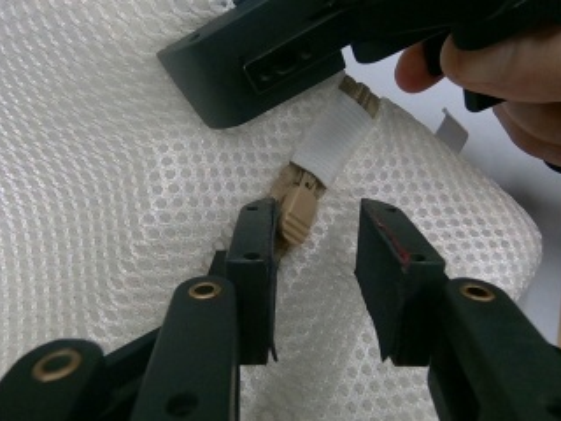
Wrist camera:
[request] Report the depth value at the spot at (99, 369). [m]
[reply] Maybe 0.053 meters.
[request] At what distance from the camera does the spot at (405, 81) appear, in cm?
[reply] Maybe 11.4 centimeters.
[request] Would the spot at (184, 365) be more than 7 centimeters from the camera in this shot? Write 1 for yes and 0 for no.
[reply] 0
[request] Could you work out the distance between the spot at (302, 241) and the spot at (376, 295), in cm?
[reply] They're about 3.4 centimeters apart.
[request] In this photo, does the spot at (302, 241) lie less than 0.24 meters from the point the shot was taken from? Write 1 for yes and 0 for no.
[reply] 1
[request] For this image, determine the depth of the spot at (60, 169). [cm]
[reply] I'd estimate 11.3 centimeters.
